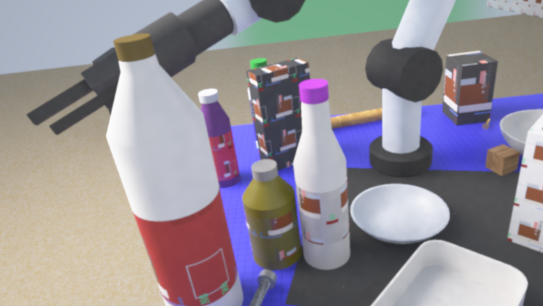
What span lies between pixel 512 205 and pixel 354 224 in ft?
0.734

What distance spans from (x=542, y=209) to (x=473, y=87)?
36.5 cm

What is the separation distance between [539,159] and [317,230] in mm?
257

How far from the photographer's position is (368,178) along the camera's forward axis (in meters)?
0.685

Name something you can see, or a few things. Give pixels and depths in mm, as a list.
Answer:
- bottle (321, 182): 455 mm
- block (502, 159): 633 mm
- bowl (400, 213): 587 mm

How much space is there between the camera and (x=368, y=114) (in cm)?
86.0

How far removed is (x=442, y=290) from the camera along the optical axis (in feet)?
1.503

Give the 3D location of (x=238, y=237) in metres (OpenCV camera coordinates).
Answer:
(-0.047, 0.121, 0.593)

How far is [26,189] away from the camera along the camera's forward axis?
2460 mm

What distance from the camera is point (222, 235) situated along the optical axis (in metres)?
0.427

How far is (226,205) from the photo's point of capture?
0.671 meters

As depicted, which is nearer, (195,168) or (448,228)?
(195,168)

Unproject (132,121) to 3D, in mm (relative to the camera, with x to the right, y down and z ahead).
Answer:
(-115, -26, 348)

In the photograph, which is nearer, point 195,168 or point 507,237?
point 195,168

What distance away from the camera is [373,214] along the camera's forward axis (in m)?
0.591

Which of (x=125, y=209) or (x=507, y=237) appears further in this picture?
(x=125, y=209)

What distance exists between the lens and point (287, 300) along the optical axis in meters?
0.479

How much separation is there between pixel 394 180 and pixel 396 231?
0.441 feet
